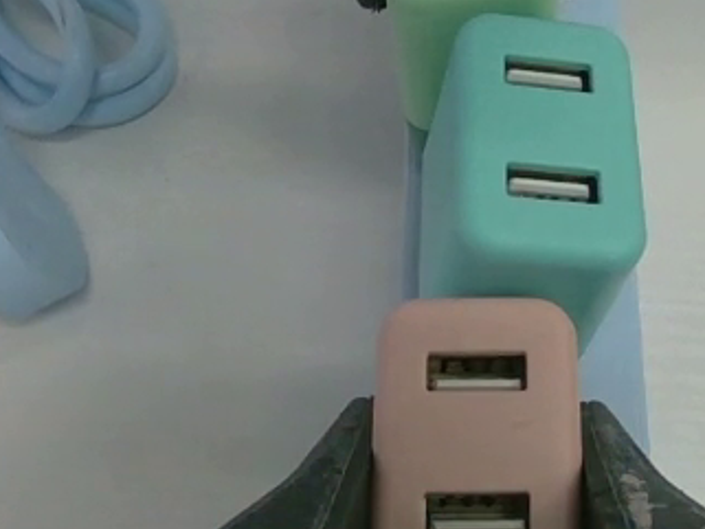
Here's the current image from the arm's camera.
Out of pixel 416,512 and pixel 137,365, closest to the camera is pixel 416,512.
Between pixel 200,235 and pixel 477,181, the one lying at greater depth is pixel 200,235.
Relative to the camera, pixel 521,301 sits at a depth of 0.121 meters.
